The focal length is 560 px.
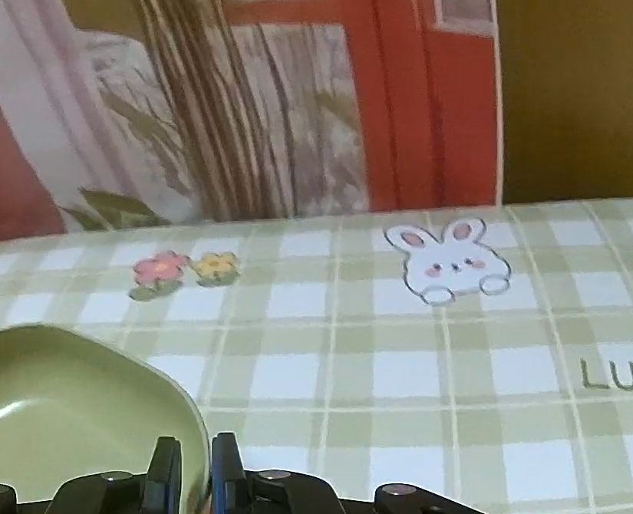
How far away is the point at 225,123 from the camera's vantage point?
439mm

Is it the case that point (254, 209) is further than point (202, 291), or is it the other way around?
point (254, 209)

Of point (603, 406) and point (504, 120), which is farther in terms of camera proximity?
point (504, 120)

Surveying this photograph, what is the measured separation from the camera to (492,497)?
0.243 metres

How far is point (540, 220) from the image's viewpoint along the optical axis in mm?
406

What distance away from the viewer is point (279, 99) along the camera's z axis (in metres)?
0.420

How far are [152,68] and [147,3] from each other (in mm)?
53

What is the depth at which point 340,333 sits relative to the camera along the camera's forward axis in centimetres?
33.9

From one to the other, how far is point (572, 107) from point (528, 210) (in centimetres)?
9.0

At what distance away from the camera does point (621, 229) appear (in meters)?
0.387

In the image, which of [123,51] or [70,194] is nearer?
[123,51]

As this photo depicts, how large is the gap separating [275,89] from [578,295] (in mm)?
253

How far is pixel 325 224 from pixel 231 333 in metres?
0.126

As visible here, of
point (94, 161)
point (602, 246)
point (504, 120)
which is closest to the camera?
point (602, 246)

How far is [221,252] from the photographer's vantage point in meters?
0.419

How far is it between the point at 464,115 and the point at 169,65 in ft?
0.723

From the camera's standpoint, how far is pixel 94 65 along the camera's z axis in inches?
15.73

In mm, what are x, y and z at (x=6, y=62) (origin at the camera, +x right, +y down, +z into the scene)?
(-235, -161, 390)

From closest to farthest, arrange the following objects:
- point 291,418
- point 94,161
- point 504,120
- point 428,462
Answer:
point 428,462 → point 291,418 → point 504,120 → point 94,161

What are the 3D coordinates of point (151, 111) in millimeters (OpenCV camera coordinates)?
(-125, -116, 429)

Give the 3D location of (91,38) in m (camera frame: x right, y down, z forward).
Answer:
(-0.158, -0.166, 0.384)

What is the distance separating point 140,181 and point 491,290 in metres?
0.304

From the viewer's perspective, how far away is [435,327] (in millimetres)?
332
